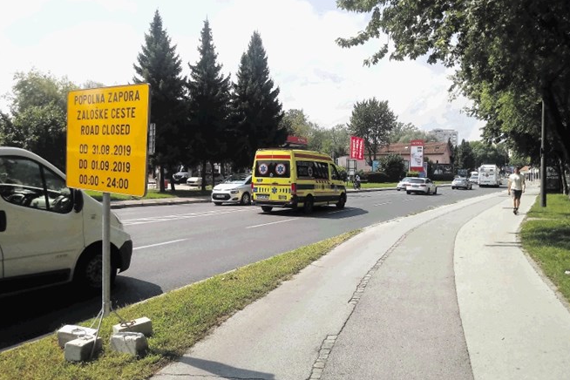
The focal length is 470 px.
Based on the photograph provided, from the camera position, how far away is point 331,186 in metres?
21.6

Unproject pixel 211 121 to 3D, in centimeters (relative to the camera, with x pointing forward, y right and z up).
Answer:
(3758, -590, 548)

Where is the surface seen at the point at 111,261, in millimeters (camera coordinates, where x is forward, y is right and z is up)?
(6717, -2474, -1016)

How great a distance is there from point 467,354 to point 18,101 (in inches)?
2524

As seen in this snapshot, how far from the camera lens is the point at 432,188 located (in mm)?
40500

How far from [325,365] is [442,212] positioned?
17.3 metres

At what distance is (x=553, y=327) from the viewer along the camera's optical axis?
4.84m

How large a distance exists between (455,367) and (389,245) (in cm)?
664

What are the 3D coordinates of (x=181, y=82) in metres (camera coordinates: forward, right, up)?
(35.14, -7.73, 8.06)

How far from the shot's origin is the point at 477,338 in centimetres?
460

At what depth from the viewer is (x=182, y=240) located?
11.6 metres

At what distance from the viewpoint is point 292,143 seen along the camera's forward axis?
196 feet

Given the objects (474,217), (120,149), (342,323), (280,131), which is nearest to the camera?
(120,149)

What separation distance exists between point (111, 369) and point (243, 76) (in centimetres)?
4407

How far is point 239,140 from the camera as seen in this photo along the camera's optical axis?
4249 cm

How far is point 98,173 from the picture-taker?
14.4 ft

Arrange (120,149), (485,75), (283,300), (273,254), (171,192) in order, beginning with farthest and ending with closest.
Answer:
(171,192) → (485,75) → (273,254) → (283,300) → (120,149)

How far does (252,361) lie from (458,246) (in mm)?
7616

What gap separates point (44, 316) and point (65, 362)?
2.05 metres

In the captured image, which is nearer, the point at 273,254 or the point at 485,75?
the point at 273,254

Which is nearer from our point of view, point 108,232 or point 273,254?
point 108,232

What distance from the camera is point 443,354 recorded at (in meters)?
4.23

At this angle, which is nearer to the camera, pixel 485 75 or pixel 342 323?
pixel 342 323
